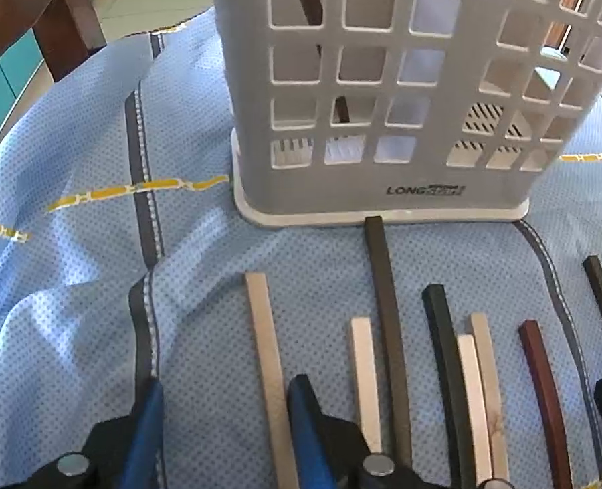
Along the optical axis, what's the offset from point (281, 106) to point (37, 50)?
Options: 702 millimetres | 1523 millimetres
702 millimetres
Estimate the camera's range to point (398, 452).
Options: 68 millimetres | 113 millimetres | 190 millimetres | 40 millimetres
113 millimetres
Need to know the nearer one: point (34, 209) or point (434, 105).
Options: point (34, 209) | point (434, 105)
point (434, 105)
